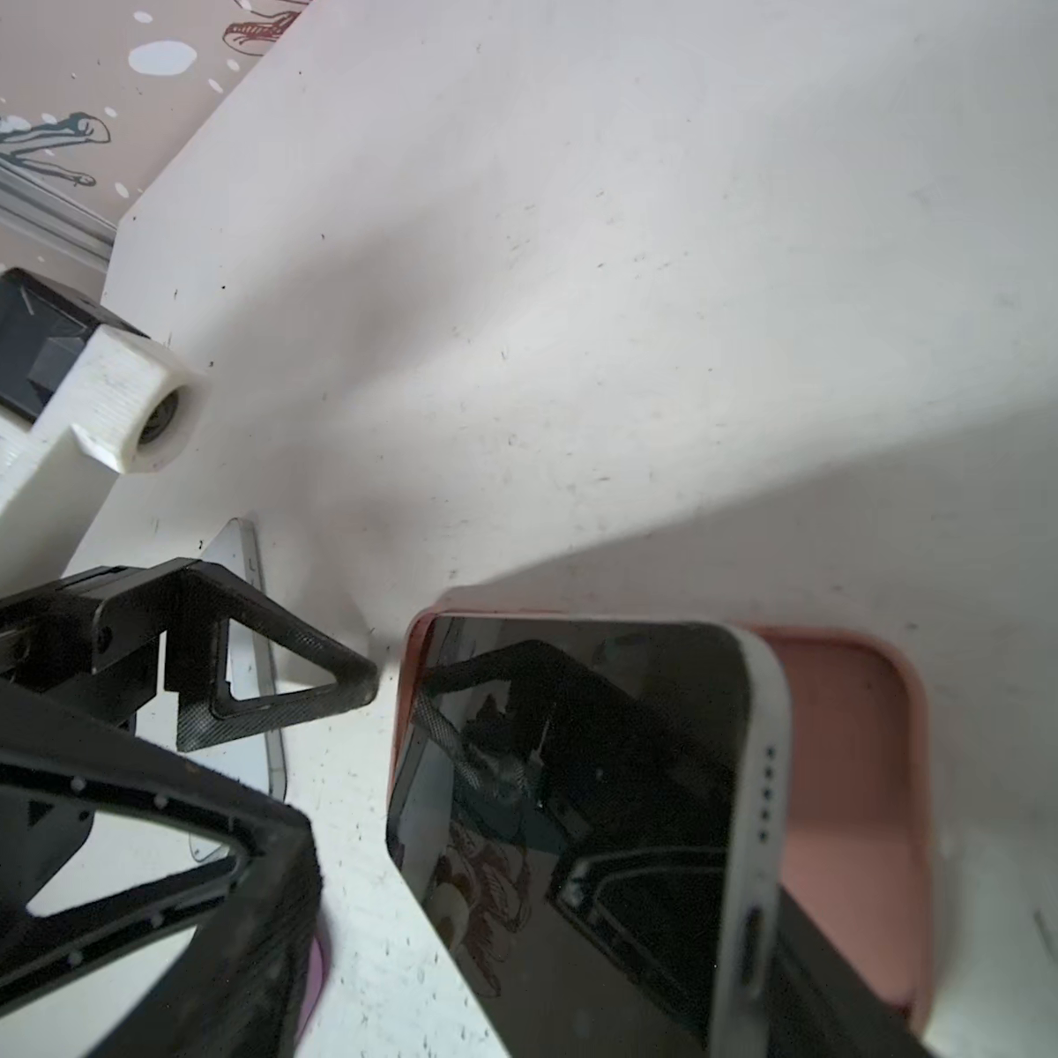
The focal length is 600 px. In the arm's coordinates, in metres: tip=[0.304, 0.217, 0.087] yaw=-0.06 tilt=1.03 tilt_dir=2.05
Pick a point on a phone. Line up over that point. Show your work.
Phone: pixel (626, 949)
Where the gripper would land: (548, 850)
Offset right in the picture ≈ 0.018 m
Offset up in the picture ≈ -0.010 m
Picture right, in the arm's axes = (cos(yaw), sin(yaw)) = (cos(-0.06), sin(-0.06)) = (0.998, -0.060)
Picture up, in the arm's axes = (-sin(yaw), cos(yaw)) = (0.060, 0.998)
Move = offset right · picture right + offset up · picture up = 0.018 · (0.998, -0.060) + (-0.010) · (0.060, 0.998) = (0.017, -0.011) m
Goal = tip + move = (0.304, 0.217) + (0.017, -0.011) = (0.321, 0.206) m
Distance to move = √(0.017² + (-0.011)²) = 0.02025 m
Lined up before moving (within 0.02 m)? 0.02025 ≥ 0.02, so no
